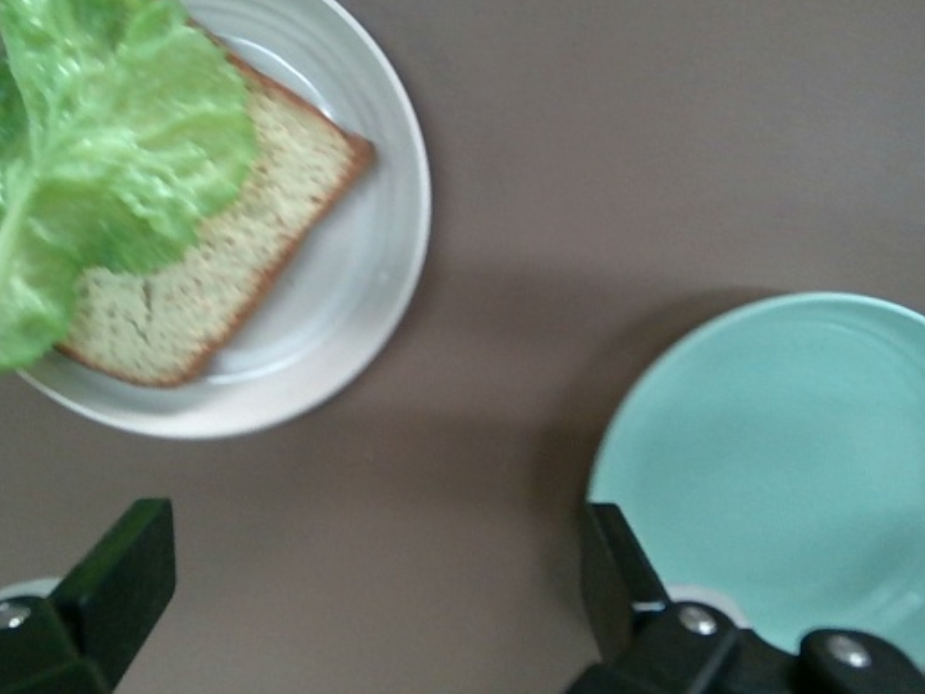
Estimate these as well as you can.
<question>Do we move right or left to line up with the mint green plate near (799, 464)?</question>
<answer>Right.</answer>
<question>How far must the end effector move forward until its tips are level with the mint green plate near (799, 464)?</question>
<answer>157 mm.</answer>
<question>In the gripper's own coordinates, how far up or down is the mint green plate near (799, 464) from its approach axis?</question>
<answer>54 mm down.</answer>
